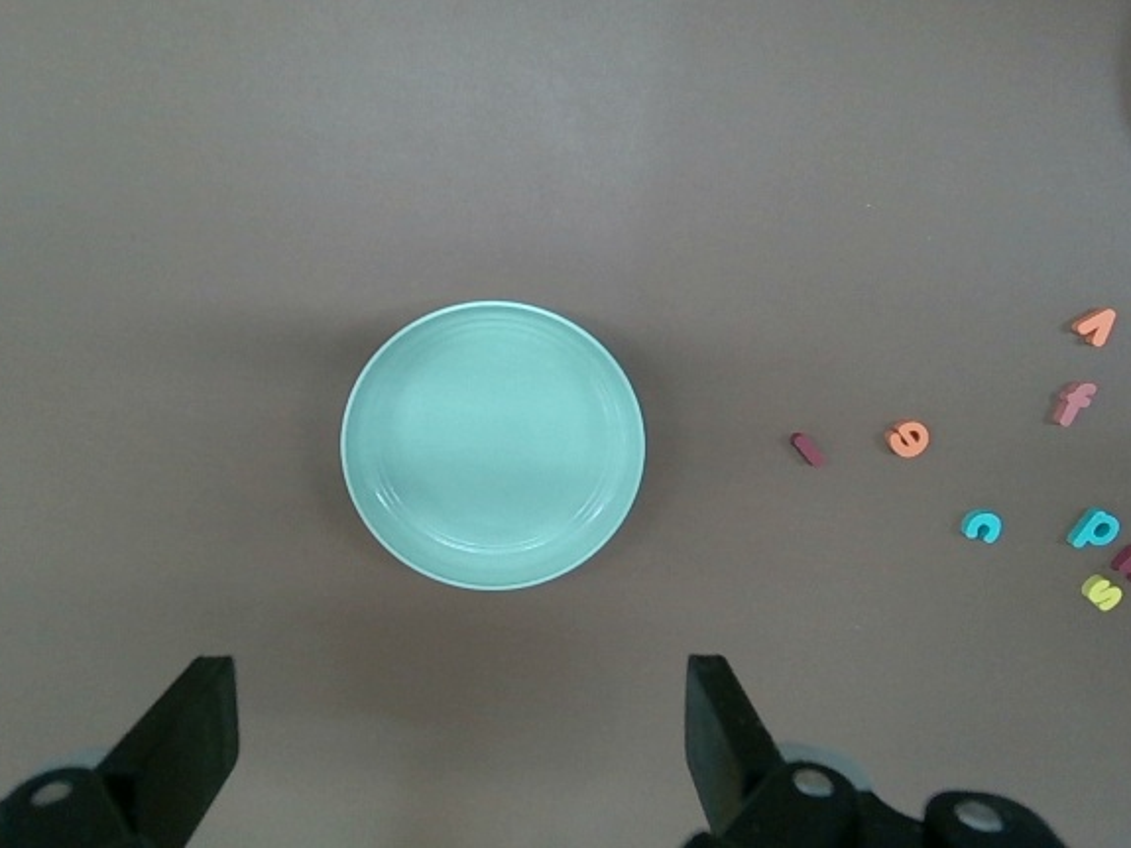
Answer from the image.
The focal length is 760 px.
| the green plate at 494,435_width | 0.197 meters. |
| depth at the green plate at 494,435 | 0.519 meters. |
